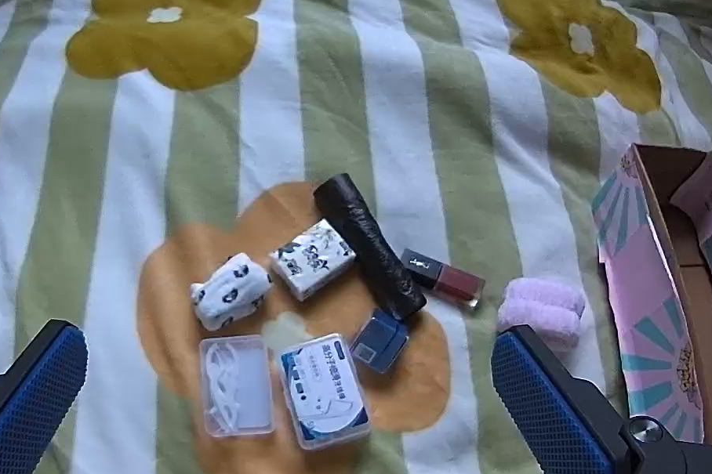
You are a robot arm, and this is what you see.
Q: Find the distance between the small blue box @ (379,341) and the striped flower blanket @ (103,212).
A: 28.4 centimeters
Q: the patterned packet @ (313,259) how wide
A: 6.6 centimeters
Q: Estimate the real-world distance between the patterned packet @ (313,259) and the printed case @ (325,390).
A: 11.8 centimeters
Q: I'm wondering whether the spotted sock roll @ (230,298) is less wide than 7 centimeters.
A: Yes
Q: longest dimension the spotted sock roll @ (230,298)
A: 7.0 centimeters
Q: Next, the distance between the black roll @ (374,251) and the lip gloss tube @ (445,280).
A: 7.1 centimeters
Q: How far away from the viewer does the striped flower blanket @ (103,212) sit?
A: 44.8 centimeters
